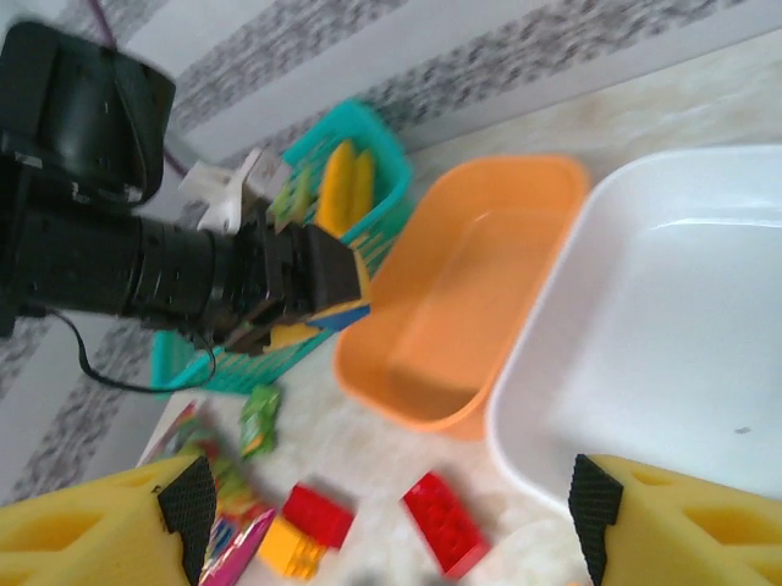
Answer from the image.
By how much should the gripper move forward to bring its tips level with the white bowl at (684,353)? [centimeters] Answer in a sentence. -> The approach depth from the fingertips to the white bowl at (684,353) is about 19.3 centimeters.
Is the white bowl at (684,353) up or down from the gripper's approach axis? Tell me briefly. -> Shift down.
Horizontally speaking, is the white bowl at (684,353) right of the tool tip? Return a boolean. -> true
